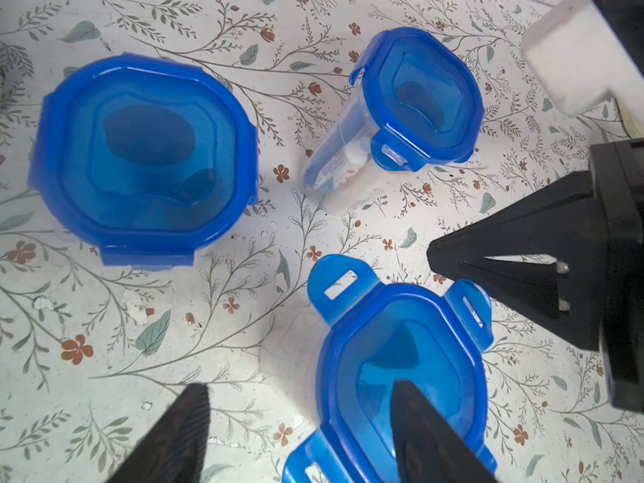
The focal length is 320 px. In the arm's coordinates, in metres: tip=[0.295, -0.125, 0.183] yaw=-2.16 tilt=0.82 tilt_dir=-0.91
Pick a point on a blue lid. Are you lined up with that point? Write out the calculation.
Blue lid: at (139, 121)
Going straight down, the gripper lands at: (237, 350)
Error right in the image ≈ -0.066 m
Error up in the image ≈ 0.100 m
Image right, in the arm's axes = (cos(yaw), sin(yaw)) = (cos(-2.16), sin(-2.16)) = (-0.556, -0.831)
Image up, in the arm's axes = (-sin(yaw), cos(yaw)) = (0.831, -0.556)
Move = error right * image right + error up * image up = -0.066 * (-0.556, -0.831) + 0.100 * (0.831, -0.556) = (0.120, -0.001) m
Goal = tip + move = (0.295, -0.125) + (0.120, -0.001) = (0.415, -0.126) m
Length of the move = sqrt(0.120^2 + (-0.001)^2) = 0.120 m
Lined up (within 0.02 m)? 0.120 >= 0.02, so no
